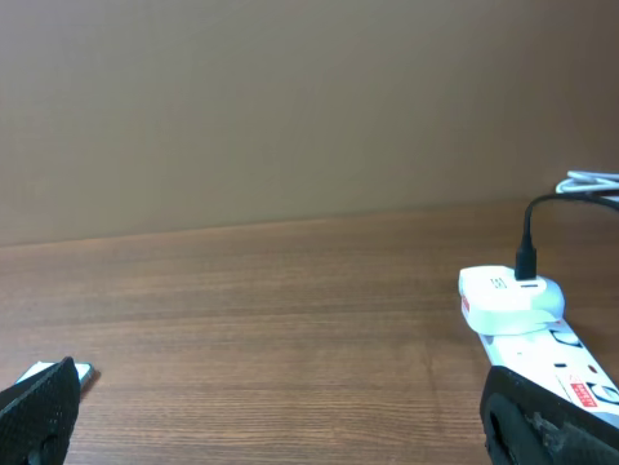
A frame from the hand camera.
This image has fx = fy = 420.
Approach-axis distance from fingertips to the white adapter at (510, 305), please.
about 7.4 in

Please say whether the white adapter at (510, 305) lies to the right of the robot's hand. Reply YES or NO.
YES

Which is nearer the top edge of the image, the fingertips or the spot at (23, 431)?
the fingertips

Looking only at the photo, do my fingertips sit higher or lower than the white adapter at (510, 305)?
lower

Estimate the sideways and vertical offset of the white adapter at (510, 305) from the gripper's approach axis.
6.6 in right; 4.2 in down

